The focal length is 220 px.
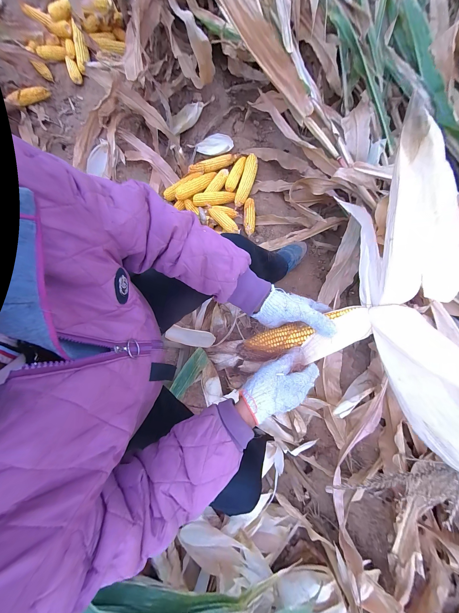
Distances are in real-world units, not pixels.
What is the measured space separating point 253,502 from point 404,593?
64.9 centimetres

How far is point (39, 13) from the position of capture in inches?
41.04

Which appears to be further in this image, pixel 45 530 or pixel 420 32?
pixel 420 32

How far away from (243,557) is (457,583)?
67.7 centimetres

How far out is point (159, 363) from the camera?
40.5cm

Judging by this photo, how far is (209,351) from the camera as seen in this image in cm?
84.1

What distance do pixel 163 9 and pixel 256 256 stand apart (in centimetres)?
118.3

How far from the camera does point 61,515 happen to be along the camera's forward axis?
0.164 meters

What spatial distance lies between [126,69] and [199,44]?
1.085 feet

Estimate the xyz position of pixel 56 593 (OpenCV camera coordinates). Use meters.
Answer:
(-0.143, 0.238, 0.181)

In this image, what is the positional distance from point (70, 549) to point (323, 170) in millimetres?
1084

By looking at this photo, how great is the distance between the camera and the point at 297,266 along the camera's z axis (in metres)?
0.818

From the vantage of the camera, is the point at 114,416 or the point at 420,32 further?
the point at 420,32

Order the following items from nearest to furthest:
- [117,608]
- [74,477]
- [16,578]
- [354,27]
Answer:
[16,578] < [74,477] < [117,608] < [354,27]

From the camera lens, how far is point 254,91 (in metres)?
0.954

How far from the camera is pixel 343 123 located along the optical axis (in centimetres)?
80.0

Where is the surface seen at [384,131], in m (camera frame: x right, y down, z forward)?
(0.555, -0.629, 0.783)

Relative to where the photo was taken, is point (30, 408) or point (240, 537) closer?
point (30, 408)

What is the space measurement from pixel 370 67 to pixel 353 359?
1023 mm

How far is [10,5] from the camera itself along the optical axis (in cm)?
120.0

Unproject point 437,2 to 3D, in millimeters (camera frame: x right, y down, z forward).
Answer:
(646, -942, 676)

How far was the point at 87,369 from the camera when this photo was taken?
19.3 cm

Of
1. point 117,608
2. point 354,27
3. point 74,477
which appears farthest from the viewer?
point 354,27
